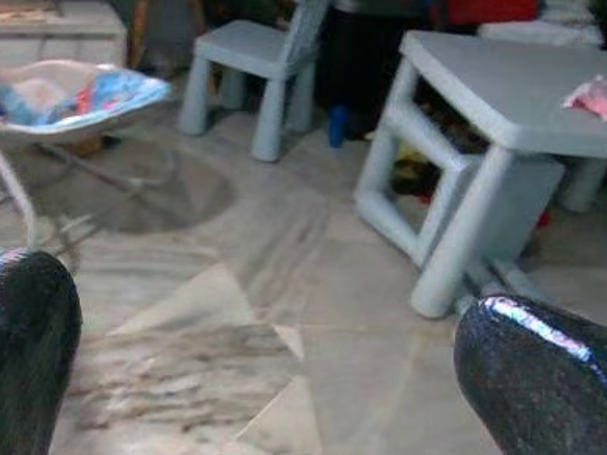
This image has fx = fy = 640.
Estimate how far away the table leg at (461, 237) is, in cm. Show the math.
True size ≈ 38.6 cm
Edges: (423, 314), (506, 149)
Size in the image = √((506 - 423)² + (314 - 149)²) = 185 px
Depth = focal length · true size / size in the image = 640 · 38.6 / 185 = 133.5 cm
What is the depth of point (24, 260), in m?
0.097
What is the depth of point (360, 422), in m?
1.132
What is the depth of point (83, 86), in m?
1.446
